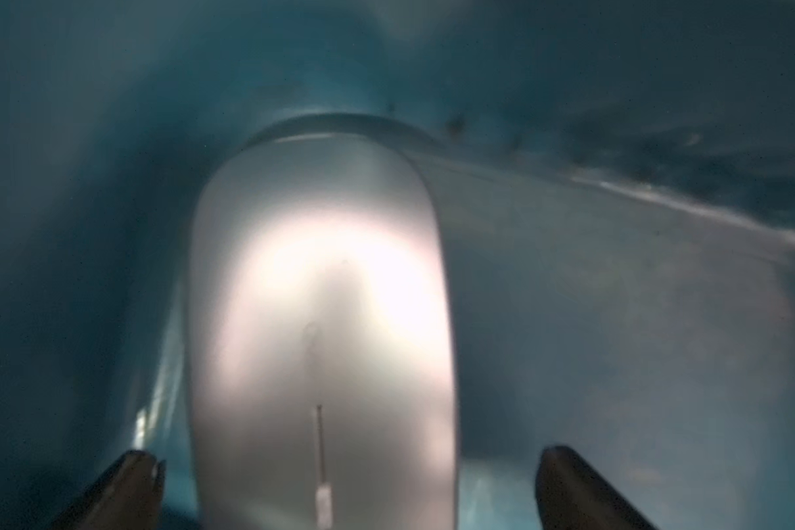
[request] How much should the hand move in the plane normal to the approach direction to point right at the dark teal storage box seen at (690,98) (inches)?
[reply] right: 2.2 inches, then up: 2.9 inches
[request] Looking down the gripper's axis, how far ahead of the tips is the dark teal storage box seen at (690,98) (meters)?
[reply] 0.010 meters
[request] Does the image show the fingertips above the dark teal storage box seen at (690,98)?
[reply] no
